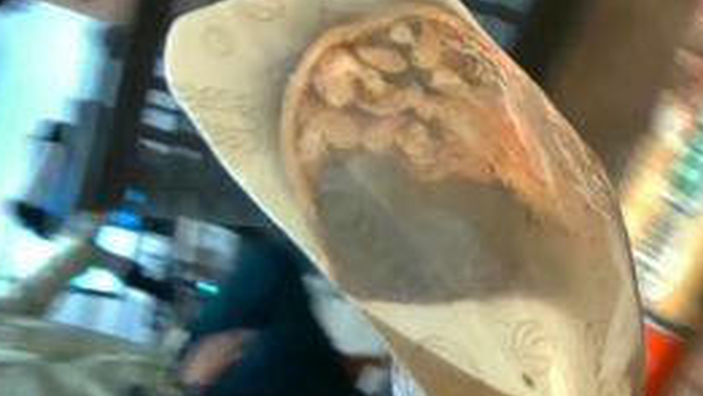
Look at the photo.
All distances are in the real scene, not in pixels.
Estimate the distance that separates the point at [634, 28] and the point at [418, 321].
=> Looks like 0.453m.
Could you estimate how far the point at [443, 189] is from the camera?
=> Approximately 0.098m.
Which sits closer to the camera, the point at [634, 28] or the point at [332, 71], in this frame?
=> It looks like the point at [332, 71] is nearer.
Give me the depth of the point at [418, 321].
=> About 0.094m.
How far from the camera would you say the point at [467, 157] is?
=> The point at [467, 157] sits about 0.100m away.
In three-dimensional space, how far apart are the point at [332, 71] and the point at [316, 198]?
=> Best guess: 0.015m.
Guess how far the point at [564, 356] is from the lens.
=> 0.094m, roughly.
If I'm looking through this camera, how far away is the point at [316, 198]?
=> The depth is 0.095m.
